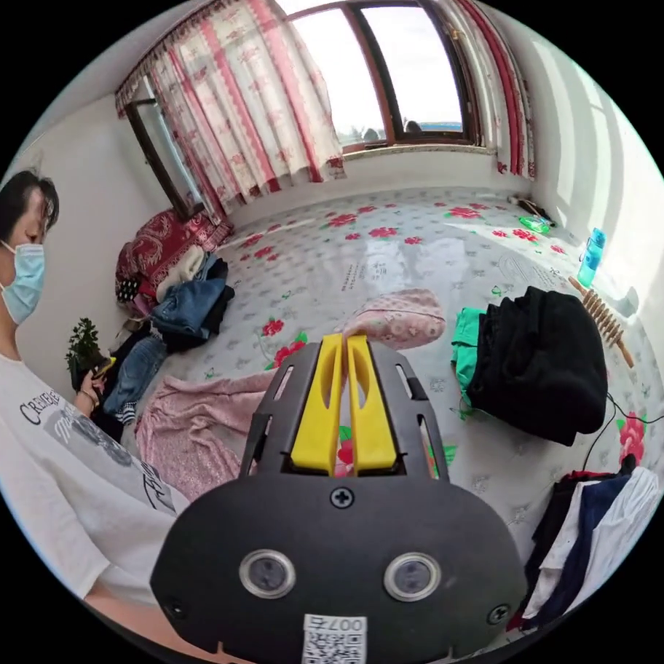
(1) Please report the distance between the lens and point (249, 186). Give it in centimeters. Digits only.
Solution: 135.9
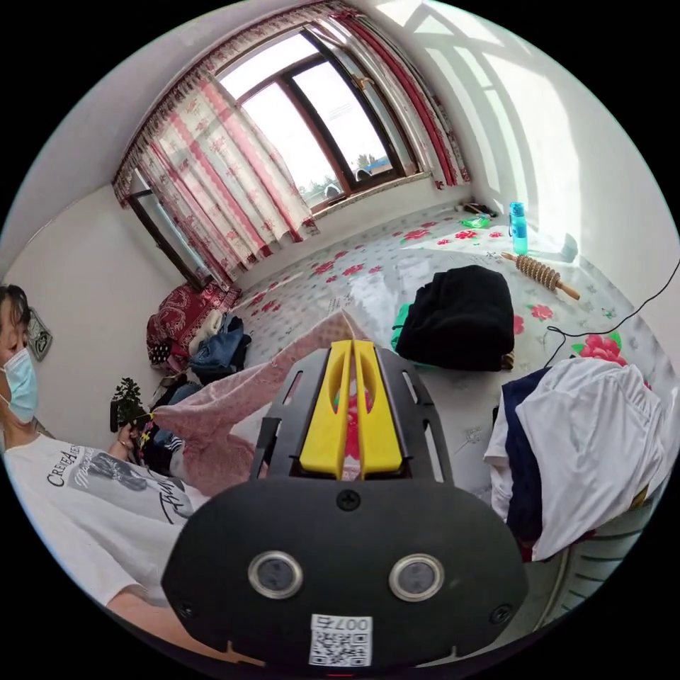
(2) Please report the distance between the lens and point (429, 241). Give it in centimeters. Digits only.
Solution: 105.2
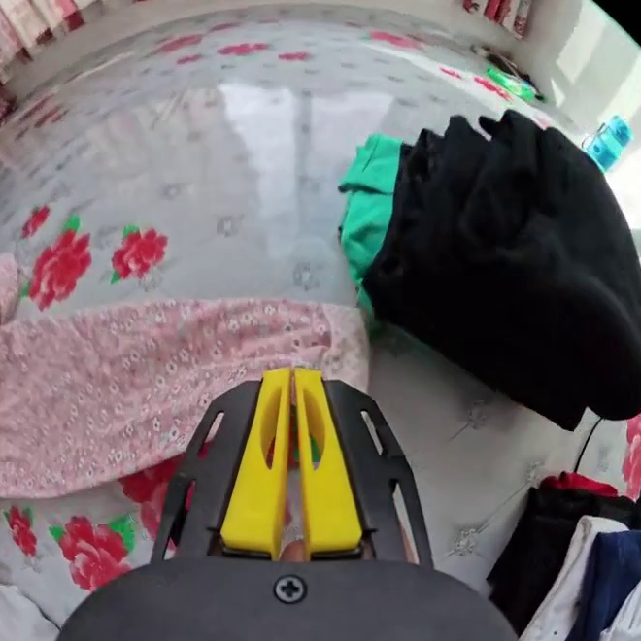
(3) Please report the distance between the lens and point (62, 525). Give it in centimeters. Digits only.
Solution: 16.3
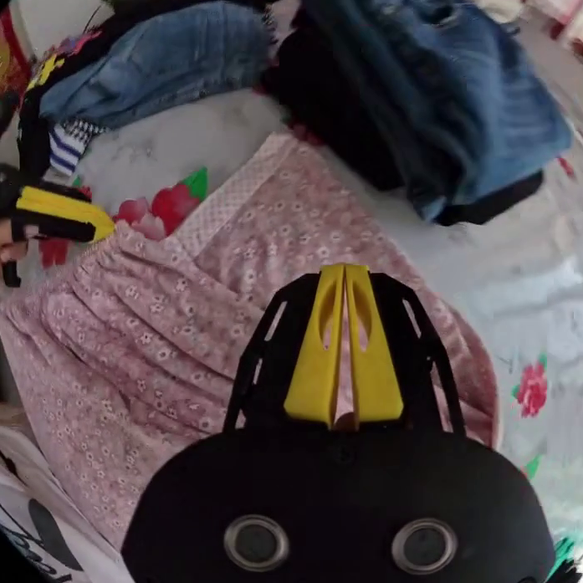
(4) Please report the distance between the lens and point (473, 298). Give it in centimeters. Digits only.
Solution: 21.2
